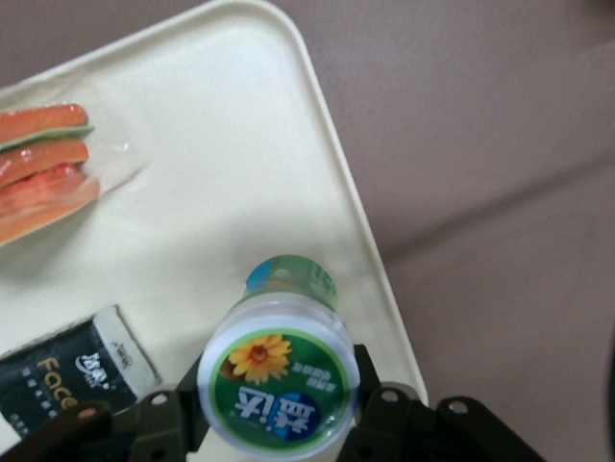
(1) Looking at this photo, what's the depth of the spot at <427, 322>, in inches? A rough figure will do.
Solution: Its depth is about 9 in.
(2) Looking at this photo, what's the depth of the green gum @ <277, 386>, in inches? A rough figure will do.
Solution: Its depth is about 5 in.
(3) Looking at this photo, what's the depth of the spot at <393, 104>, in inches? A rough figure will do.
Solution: Its depth is about 8 in.
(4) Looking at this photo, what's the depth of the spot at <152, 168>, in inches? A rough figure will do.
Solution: Its depth is about 8 in.
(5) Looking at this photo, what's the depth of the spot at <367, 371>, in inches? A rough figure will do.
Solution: Its depth is about 5 in.
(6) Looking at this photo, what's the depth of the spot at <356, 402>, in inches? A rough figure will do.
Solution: Its depth is about 5 in.
